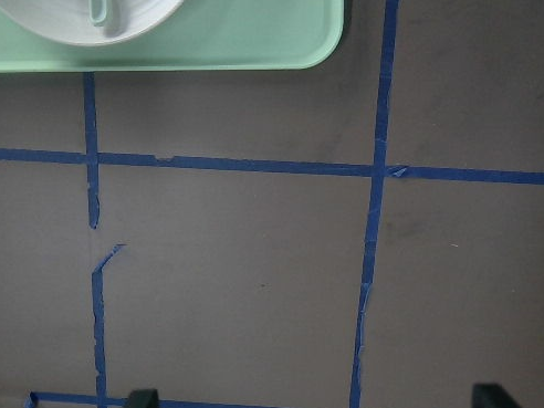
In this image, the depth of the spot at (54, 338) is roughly 48 cm.
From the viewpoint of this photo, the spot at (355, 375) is 47 cm away.
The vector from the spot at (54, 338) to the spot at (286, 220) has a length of 25 cm.
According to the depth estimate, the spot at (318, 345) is 47 cm from the camera.
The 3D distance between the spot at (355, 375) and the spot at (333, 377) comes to 2 cm.
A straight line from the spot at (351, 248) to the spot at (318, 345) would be 10 cm long.
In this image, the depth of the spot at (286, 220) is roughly 44 cm.
